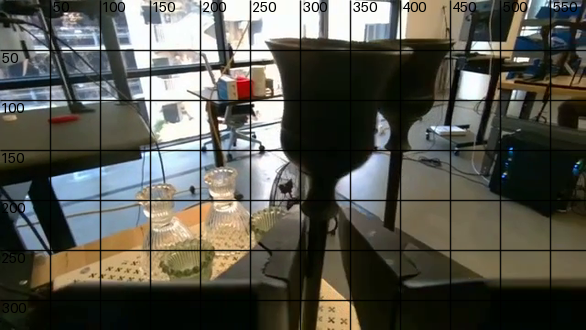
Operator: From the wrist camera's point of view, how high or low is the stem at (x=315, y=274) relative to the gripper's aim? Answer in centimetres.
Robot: 1.0cm down
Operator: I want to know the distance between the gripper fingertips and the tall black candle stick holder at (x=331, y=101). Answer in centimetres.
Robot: About 5.1cm
